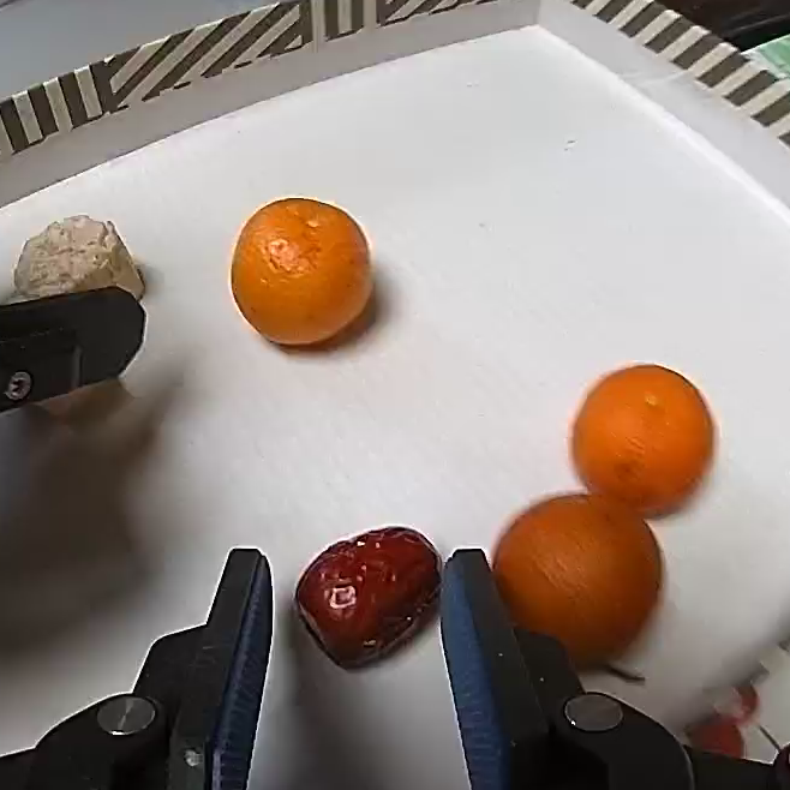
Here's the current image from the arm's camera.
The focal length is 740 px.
Prompt: The beige chunk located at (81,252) would fall on which page of a book spread, right or left, if the image is printed mirrored?
A) right B) left
Response: A

Prompt: If the image were spun half a turn in its own plane, would the beige chunk lie to the right or left of the dark red date?
A) left B) right
Response: B

